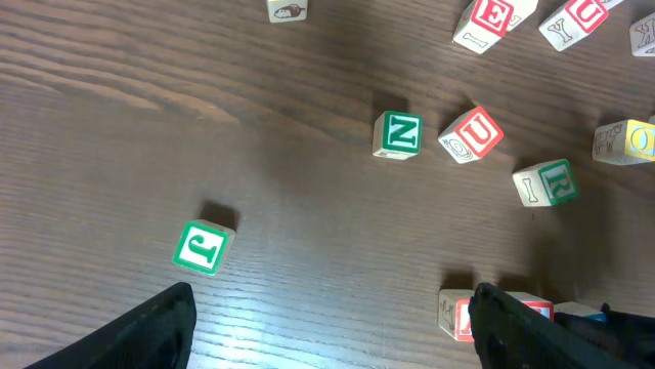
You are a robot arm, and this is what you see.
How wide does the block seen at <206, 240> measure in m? 0.033 metres.
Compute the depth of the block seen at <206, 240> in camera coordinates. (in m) 0.223 metres.
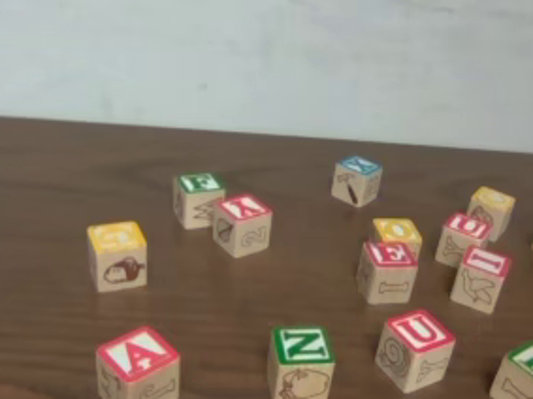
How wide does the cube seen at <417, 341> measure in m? 0.045 metres.
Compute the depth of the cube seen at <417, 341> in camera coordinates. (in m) 0.333 metres.
